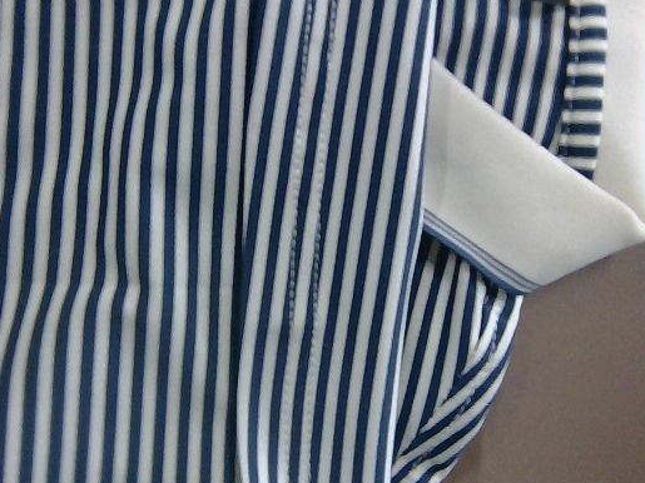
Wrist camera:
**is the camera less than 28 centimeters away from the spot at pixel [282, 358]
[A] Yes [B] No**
[A]

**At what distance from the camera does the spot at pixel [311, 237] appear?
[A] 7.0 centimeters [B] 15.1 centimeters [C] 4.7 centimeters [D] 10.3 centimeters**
[B]

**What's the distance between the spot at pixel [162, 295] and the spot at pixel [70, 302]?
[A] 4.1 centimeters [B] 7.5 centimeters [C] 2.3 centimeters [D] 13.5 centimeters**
[C]

